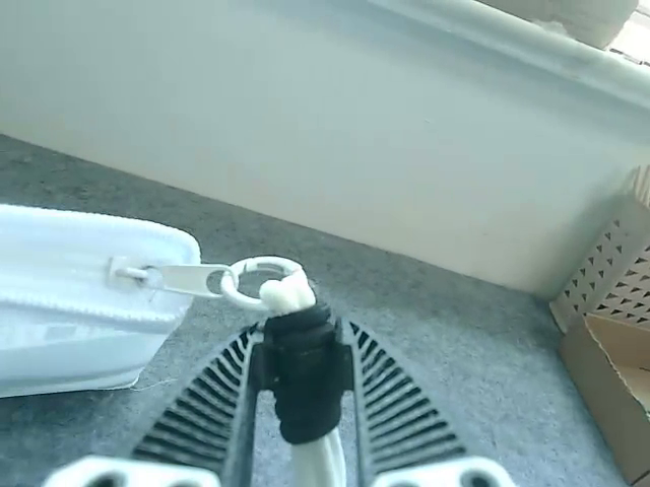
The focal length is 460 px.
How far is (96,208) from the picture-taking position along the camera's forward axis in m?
0.423

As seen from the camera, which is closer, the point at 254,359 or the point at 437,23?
the point at 254,359

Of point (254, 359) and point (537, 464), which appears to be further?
point (537, 464)

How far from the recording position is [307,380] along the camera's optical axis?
0.118m

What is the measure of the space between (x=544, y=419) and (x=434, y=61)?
13.29 inches

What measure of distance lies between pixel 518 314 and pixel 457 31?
0.304 metres

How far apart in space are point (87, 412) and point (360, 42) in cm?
36.6

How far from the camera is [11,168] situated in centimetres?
43.0

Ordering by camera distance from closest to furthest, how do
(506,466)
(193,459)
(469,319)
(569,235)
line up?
(193,459) → (506,466) → (469,319) → (569,235)

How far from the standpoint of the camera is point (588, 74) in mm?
439

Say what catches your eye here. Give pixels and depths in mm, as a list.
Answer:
- cardboard box (609,336): 487 mm

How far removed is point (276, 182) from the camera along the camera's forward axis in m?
0.497

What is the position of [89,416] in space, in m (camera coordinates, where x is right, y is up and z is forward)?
(-0.145, -0.101, 0.269)

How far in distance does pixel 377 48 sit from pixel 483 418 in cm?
33.8

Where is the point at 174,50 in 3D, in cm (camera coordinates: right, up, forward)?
(-15.0, 17.8, 42.2)

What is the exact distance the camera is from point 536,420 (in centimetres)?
38.8

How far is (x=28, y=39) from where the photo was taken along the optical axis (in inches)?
16.17

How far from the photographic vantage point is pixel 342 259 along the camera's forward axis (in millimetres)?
489
